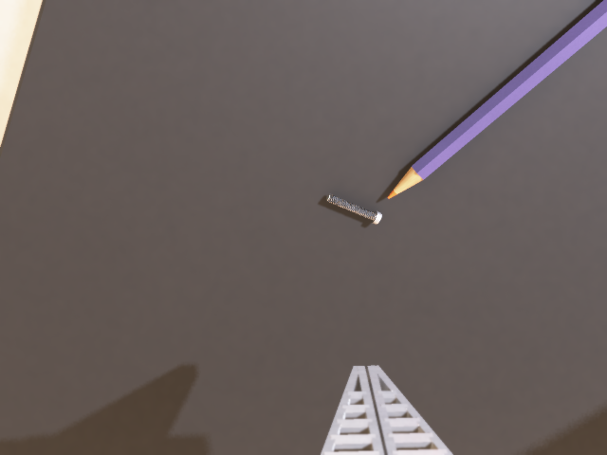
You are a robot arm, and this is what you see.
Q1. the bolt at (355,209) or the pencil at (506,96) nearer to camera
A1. the pencil

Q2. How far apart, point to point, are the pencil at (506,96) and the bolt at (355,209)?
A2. 0.080 m

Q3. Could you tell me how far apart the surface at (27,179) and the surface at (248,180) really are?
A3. 0.102 m

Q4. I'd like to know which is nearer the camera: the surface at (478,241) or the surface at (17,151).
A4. the surface at (17,151)

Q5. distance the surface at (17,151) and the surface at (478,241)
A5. 0.224 m

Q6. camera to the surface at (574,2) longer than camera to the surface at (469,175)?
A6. no

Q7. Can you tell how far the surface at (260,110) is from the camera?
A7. 0.192 m

